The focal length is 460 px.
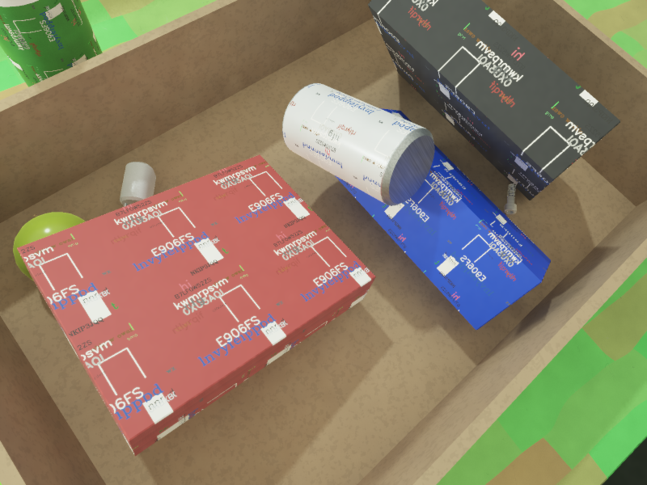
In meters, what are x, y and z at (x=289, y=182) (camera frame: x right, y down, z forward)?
(-0.036, -0.063, 0.481)

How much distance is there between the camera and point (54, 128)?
1.265 ft

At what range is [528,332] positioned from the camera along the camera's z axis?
0.390 m

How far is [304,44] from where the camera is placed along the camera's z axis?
530mm

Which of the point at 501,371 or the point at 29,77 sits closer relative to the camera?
the point at 501,371

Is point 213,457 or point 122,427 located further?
point 213,457

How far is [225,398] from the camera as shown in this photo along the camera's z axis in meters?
0.393

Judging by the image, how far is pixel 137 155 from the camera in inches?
18.56

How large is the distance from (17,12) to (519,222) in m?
0.491

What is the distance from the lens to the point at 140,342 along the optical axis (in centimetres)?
30.7

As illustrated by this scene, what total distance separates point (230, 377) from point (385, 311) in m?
0.177

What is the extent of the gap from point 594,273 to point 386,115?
0.226 metres

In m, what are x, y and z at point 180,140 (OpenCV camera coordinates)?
(-0.150, -0.108, 0.484)

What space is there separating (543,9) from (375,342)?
0.382 meters

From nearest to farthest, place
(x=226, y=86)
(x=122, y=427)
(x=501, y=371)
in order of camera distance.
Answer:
(x=122, y=427) < (x=501, y=371) < (x=226, y=86)

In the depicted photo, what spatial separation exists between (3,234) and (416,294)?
0.392 m

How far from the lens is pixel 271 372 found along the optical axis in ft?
1.333

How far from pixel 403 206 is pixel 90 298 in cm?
25.8

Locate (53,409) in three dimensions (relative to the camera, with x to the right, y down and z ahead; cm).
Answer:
(-21.4, 13.3, 36.5)

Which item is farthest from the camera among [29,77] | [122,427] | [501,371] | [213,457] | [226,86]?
[226,86]

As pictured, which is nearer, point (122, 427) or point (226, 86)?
point (122, 427)

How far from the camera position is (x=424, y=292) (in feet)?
1.483

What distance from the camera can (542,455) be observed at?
0.411 metres
